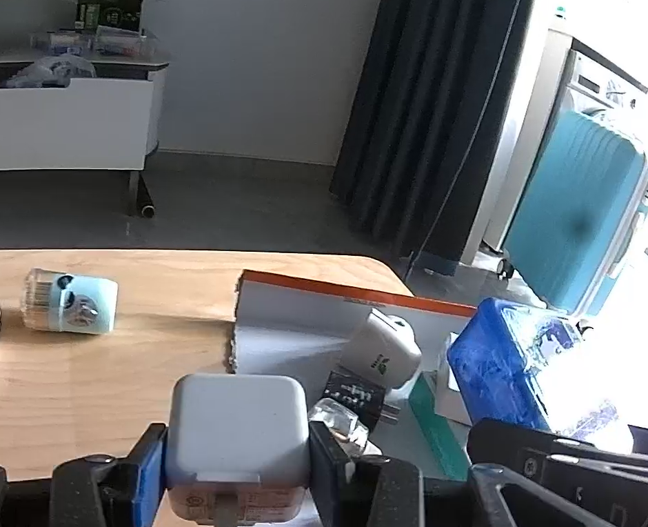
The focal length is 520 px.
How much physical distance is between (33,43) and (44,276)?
1081 mm

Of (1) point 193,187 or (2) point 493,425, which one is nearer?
(2) point 493,425

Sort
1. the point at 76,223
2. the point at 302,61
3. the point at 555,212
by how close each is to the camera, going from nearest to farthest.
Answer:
the point at 76,223, the point at 555,212, the point at 302,61

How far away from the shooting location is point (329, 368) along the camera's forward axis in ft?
1.294

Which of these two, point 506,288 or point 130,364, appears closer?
point 130,364

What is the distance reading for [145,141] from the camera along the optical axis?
1.128m

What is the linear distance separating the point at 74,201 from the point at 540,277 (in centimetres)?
134.3

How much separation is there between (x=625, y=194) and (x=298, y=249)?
906 millimetres

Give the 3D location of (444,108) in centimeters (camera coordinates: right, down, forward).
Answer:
(31.9, -40.1, 127.6)

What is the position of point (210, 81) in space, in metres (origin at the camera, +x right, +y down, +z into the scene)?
(-0.335, -0.576, 1.518)

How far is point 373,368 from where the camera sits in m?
0.375

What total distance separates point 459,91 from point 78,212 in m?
1.051

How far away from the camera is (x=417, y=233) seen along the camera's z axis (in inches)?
56.57

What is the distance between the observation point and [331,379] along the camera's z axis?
1.164 ft

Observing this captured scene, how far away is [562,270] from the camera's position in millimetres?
1338

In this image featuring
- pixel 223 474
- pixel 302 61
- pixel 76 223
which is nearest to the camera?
pixel 223 474

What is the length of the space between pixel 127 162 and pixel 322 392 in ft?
3.130

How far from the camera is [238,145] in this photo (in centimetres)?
167.8

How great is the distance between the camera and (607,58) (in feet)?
4.994

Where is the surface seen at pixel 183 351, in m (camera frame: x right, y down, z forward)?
(-0.104, 0.065, 0.370)

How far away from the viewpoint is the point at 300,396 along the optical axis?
0.140m

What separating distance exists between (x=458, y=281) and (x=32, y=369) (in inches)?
52.81

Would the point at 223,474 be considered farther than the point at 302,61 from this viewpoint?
No
